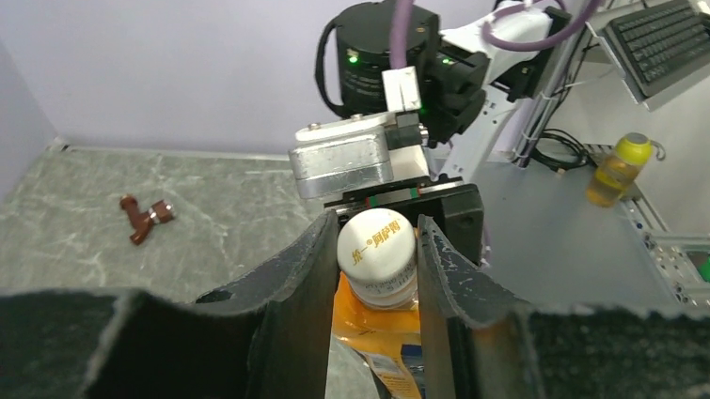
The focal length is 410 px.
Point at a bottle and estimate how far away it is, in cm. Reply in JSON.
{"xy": [619, 169], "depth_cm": 85.1}
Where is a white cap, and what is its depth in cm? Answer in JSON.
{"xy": [377, 235], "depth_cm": 13.8}
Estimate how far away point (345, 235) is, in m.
0.14
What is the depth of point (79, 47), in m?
0.71
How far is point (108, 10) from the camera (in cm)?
67.3
